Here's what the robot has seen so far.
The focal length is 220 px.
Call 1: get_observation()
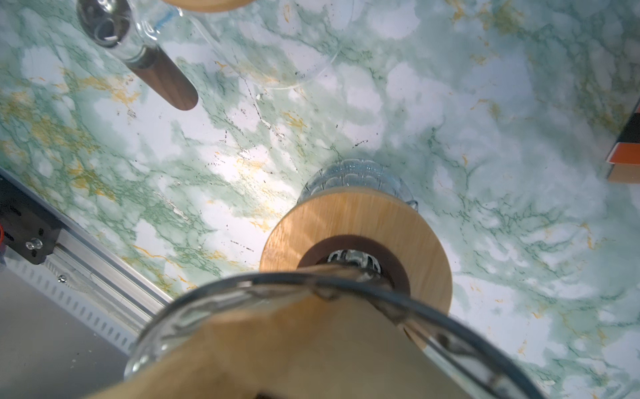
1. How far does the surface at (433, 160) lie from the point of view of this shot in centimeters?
19.7
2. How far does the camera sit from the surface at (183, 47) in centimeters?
20.1
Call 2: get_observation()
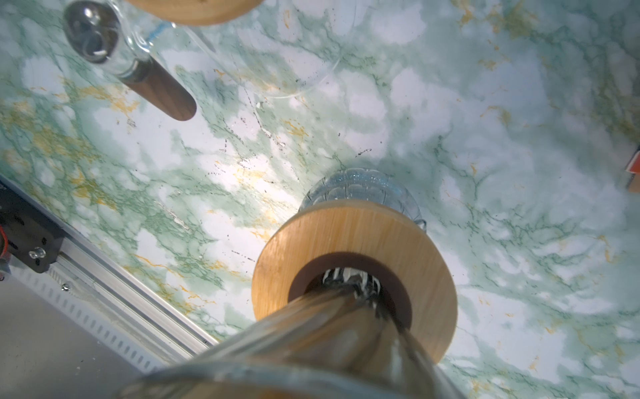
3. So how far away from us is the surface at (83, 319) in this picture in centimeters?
29.8
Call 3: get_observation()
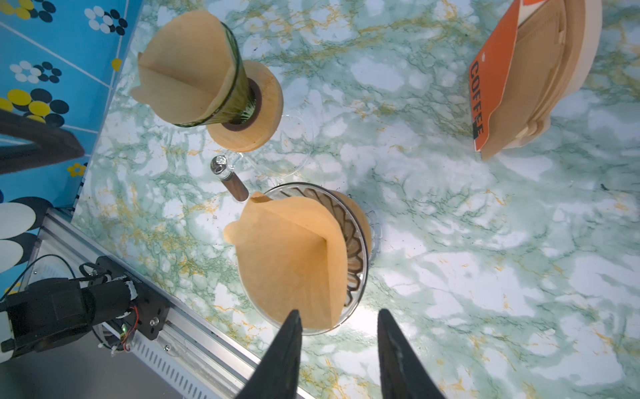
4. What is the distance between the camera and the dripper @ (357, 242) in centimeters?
16.4
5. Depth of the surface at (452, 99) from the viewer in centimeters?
31.2
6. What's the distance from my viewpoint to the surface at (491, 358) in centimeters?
27.9
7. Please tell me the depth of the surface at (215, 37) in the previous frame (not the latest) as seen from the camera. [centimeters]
18.8
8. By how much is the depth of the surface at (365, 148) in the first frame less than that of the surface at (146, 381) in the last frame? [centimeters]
20.7
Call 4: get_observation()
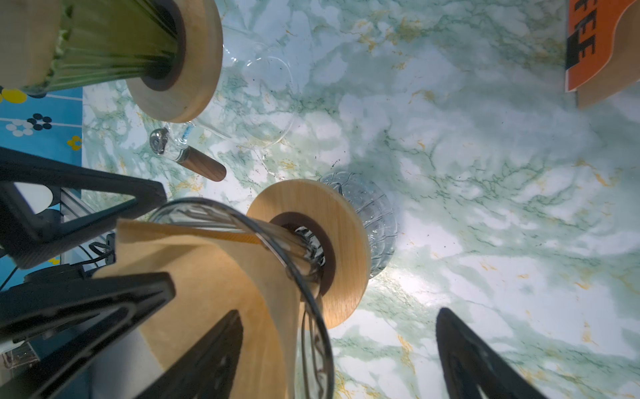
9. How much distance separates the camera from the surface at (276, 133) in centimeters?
27.5
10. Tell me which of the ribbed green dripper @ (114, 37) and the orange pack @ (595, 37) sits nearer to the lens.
ribbed green dripper
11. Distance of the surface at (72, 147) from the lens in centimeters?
52.1
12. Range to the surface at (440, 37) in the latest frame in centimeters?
19.8
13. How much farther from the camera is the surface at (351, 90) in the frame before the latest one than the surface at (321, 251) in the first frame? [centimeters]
23.9
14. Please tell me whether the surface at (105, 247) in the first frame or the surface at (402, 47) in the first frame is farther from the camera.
surface at (105, 247) in the first frame
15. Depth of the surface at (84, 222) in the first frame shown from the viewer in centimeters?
26.3
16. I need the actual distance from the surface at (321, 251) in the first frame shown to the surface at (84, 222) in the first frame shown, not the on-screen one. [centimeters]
32.9
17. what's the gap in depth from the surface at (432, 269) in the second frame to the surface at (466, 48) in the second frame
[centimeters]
6.8
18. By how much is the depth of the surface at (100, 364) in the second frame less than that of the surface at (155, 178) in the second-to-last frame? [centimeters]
12.8
